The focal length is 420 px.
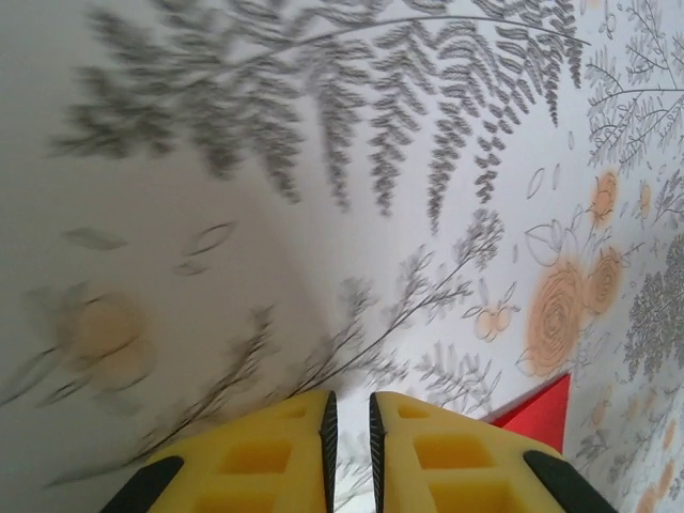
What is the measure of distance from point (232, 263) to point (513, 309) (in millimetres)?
101

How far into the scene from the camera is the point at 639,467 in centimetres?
25.5

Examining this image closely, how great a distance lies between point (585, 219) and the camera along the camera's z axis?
0.16 meters

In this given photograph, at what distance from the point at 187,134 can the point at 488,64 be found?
0.282ft

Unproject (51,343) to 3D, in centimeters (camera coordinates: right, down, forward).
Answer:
(-4.5, 1.3, 6.3)

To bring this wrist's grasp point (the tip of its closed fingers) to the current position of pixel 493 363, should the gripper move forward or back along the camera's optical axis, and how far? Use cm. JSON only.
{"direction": "forward", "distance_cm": 4.4}

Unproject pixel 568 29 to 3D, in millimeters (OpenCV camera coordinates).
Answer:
(73, -75, 136)

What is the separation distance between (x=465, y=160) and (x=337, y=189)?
44mm

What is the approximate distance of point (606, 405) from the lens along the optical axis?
206 millimetres

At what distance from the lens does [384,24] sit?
91 millimetres

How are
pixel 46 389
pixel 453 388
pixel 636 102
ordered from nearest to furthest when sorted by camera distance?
pixel 46 389 < pixel 453 388 < pixel 636 102

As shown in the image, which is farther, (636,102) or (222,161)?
(636,102)

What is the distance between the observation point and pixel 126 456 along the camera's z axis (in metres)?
0.07

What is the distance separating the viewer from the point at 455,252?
11.7cm

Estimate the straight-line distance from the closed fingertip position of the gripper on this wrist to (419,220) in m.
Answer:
0.05

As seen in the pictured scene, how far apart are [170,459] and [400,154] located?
3.04 inches

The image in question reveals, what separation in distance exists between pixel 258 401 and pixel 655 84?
8.47 inches

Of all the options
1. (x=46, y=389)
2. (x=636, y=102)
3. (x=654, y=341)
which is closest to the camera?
(x=46, y=389)

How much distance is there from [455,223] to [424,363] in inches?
1.57

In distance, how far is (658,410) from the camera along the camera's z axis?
262mm

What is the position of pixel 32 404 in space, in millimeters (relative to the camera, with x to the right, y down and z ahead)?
(-48, 22, 63)

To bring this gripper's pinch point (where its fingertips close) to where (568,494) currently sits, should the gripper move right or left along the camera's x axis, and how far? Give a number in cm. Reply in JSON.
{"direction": "right", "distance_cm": 2.7}

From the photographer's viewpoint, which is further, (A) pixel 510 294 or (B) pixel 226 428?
(A) pixel 510 294

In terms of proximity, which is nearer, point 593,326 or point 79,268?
point 79,268

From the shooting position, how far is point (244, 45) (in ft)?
0.24

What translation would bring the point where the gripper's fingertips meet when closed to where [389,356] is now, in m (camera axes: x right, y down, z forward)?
(0.010, -0.009, 0.014)

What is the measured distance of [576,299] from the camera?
6.63 inches
